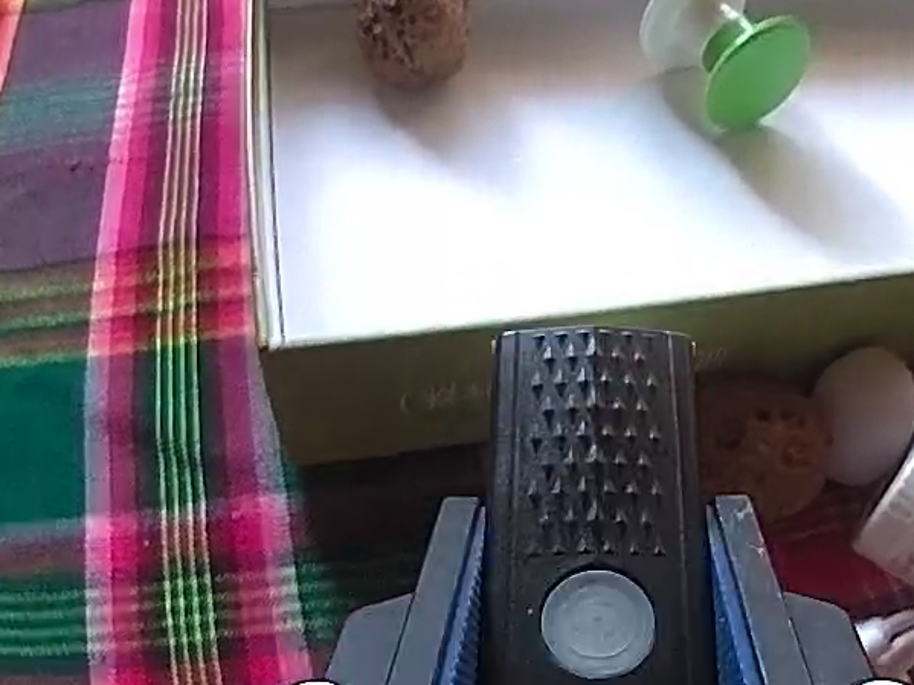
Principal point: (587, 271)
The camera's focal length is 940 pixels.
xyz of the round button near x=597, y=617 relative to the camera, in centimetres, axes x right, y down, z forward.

(0.1, 3.7, 10.2)

